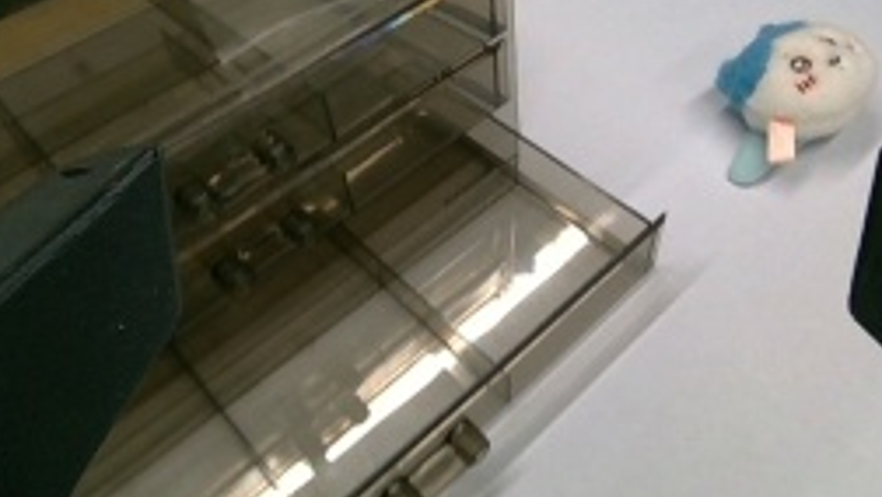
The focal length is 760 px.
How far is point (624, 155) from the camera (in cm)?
32.7
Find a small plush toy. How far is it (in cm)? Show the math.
Pixel: (796, 78)
Endpoints: (753, 42), (816, 138)
Size in pixels = sqrt((816 - 753)^2 + (138 - 42)^2) = 115 px
True size ≈ 4.9 cm
Depth = focal length * true size / size in pixels = 760 * 4.9 / 115 = 32.4 cm
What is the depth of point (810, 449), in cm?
23.3
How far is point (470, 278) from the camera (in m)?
0.286
